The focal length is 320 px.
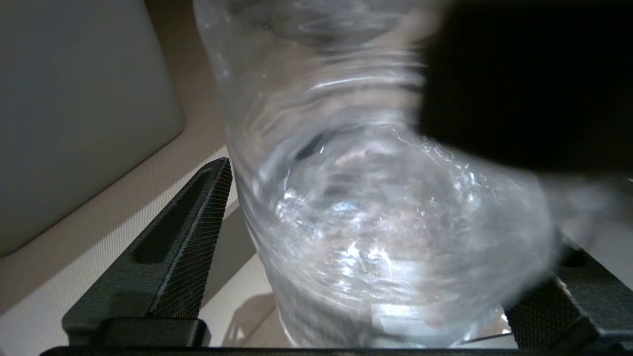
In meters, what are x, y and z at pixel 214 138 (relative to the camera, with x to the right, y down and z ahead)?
(-0.130, -0.052, 0.398)

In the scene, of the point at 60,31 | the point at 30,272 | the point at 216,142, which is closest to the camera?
the point at 60,31

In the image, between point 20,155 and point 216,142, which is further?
point 216,142

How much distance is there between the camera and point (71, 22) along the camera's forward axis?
0.223m

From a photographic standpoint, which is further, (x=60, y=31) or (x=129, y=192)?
(x=129, y=192)

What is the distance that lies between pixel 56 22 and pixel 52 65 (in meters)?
0.030

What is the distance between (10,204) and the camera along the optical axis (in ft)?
0.831

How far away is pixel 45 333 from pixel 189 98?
302mm

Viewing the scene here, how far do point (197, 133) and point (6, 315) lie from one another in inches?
9.61

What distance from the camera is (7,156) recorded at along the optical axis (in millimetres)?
233

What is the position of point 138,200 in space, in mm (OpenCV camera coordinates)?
(-191, 22, 335)

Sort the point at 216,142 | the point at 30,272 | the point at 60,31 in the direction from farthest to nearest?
the point at 216,142 > the point at 30,272 > the point at 60,31

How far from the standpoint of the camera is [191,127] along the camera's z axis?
15.93 inches

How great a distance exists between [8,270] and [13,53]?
7.79 inches

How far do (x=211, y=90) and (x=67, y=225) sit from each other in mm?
244

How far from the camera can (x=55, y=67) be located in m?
0.229

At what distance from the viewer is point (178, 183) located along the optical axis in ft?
1.142

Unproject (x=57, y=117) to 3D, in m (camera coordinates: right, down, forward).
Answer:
(-0.206, -0.049, 0.248)

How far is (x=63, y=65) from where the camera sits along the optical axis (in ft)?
0.762

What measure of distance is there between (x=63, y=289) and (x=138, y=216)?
86 mm

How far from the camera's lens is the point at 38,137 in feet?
0.798

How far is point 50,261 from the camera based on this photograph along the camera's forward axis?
29.0 centimetres
